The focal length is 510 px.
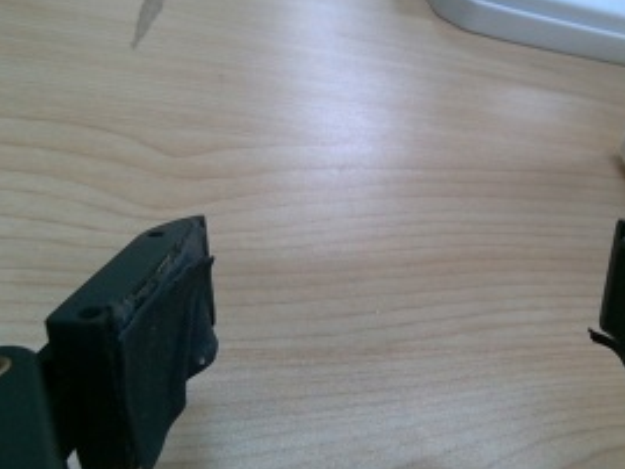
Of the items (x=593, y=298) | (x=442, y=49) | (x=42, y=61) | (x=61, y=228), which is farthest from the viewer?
(x=442, y=49)

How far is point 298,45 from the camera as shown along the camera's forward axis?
9.01 inches

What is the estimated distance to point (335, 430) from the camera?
0.369ft

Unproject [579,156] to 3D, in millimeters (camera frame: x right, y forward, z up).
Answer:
(121, 217, 35)

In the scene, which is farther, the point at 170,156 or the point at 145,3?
the point at 145,3

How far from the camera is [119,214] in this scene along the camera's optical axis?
0.467 feet

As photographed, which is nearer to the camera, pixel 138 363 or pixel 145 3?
pixel 138 363

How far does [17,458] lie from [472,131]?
0.20 m

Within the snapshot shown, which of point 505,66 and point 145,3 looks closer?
point 145,3

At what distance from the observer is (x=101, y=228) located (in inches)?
5.43

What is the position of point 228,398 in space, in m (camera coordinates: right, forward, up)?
(-0.018, 0.113, -0.036)

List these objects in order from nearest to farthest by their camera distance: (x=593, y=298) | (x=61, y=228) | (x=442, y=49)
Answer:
(x=61, y=228) → (x=593, y=298) → (x=442, y=49)

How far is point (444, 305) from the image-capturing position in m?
0.14

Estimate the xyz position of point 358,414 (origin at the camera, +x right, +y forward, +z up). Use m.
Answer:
(0.011, 0.116, -0.042)

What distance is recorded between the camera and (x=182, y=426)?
10.8 cm

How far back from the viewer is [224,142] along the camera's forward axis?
172 mm

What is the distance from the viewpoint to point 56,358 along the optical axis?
0.207 feet

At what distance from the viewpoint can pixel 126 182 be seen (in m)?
0.15

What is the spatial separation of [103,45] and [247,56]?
2.11 inches

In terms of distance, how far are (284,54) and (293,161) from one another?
0.232ft

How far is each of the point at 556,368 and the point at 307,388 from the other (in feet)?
0.24

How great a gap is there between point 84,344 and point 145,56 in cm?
16.1
